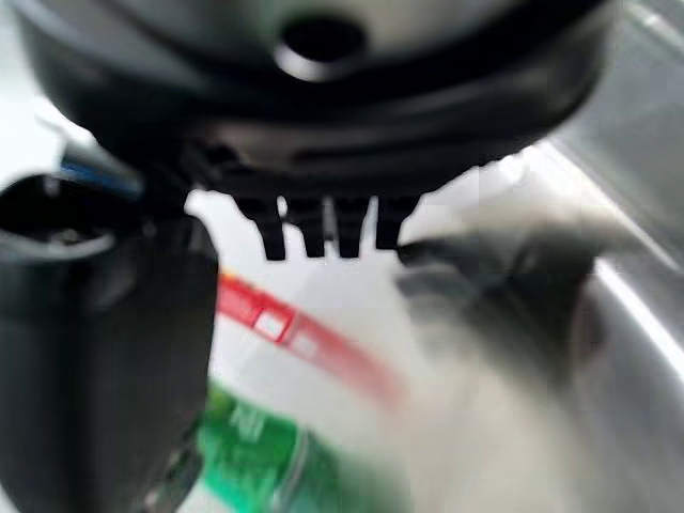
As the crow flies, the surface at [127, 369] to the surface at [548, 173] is 17.1 centimetres.
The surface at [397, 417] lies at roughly 13.8 centimetres from the camera.
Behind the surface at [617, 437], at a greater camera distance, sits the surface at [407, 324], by 4.7 centimetres.
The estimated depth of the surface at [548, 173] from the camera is 14.7 centimetres.
